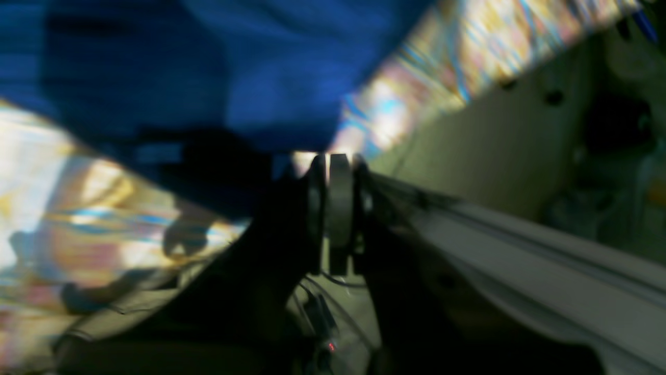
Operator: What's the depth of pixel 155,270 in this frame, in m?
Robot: 0.140 m
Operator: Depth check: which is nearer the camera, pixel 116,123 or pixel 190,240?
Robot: pixel 116,123
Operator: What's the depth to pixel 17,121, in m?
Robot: 0.107 m
